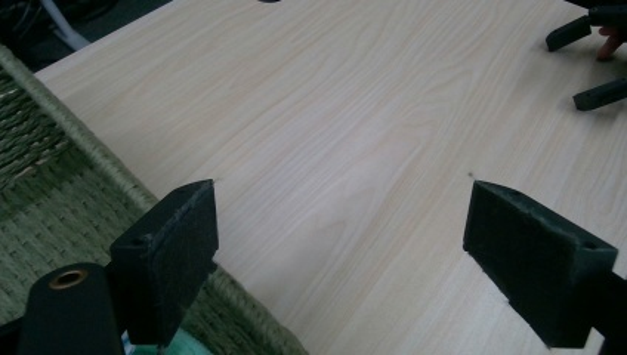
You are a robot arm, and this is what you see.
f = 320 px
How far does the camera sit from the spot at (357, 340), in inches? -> 8.7 inches.
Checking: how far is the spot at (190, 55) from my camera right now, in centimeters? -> 36.5 centimeters.
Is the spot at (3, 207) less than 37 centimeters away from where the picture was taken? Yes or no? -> Yes.
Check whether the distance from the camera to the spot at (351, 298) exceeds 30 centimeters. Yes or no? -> No.
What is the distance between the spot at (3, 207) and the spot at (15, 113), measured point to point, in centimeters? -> 8.0 centimeters.
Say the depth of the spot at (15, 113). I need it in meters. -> 0.245 meters.
